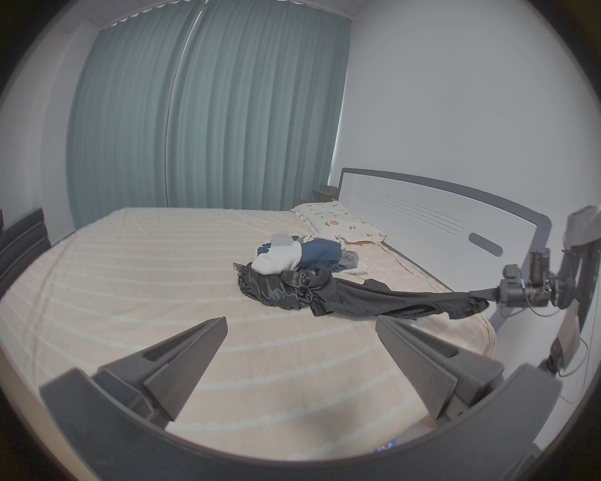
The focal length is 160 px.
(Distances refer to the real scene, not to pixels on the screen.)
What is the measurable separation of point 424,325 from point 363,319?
21.1cm

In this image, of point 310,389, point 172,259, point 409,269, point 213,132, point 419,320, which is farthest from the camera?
point 213,132

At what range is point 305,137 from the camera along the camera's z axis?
150.4 centimetres

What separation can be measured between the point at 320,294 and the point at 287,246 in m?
0.20

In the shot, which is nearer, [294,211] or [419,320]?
[419,320]

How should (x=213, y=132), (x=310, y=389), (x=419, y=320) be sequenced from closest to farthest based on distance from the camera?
(x=310, y=389), (x=419, y=320), (x=213, y=132)

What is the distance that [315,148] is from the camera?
1.58 metres

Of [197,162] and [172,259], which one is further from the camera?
[197,162]

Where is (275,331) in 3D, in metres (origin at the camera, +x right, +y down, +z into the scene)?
(-0.058, 0.216, 0.353)

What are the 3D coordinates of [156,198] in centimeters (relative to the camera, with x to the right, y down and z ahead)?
(-145.9, -42.8, 128.1)

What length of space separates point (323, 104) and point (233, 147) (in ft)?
3.37

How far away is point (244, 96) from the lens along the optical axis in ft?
3.77

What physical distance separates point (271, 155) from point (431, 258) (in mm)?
1541

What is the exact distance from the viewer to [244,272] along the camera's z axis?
474 millimetres

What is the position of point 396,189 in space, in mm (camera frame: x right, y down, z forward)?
(564, -299, 843)

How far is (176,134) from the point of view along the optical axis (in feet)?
3.66

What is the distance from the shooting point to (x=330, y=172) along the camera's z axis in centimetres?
170.7

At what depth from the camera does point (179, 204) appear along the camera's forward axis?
55.22 inches

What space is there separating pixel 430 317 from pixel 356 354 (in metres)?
0.33

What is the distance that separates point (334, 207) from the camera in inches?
51.85

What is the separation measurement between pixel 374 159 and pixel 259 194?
3.654 ft

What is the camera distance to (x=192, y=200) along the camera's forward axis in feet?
4.70
